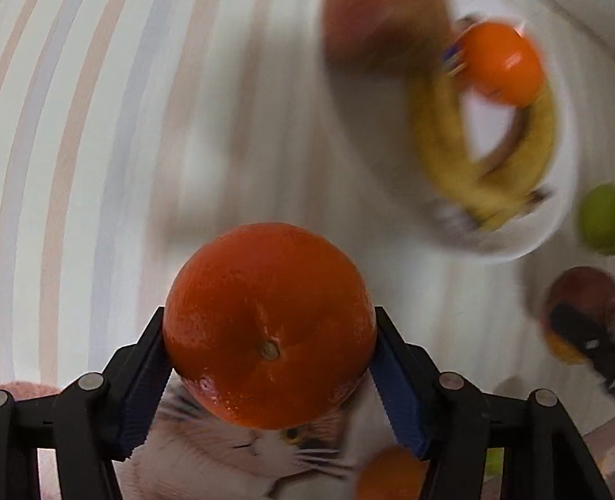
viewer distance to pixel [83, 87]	15.6 cm
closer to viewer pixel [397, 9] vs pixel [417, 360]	Pixel [417, 360]
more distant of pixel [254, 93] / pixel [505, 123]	Pixel [505, 123]
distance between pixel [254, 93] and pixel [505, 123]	17.8 cm
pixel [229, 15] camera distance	17.6 cm
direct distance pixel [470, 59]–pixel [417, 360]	17.7 cm
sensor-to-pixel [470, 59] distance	16.8 cm
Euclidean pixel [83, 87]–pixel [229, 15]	10.1 cm
